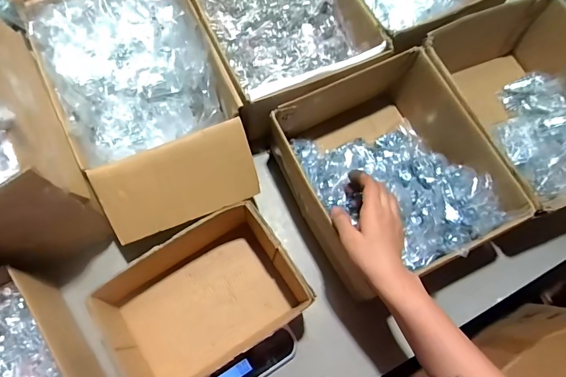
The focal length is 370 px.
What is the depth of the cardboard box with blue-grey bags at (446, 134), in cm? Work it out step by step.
Endpoints: (376, 63), (468, 249)
Real size ~ 32.9 cm
Size in pixels = sqrt((468 - 376)**2 + (249 - 63)**2) = 208 px
Depth = focal length * real size / size in pixels = 370 * 32.9 / 208 = 58.5 cm
